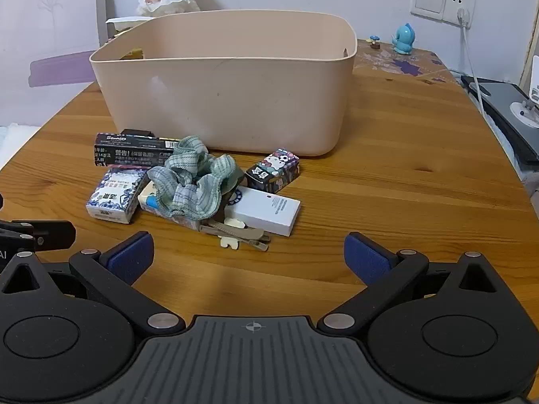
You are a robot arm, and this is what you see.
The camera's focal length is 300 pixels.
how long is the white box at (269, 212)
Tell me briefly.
Roughly 60 mm.
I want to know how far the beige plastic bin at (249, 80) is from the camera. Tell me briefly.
255 mm.
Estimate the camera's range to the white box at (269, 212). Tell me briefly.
249 mm.
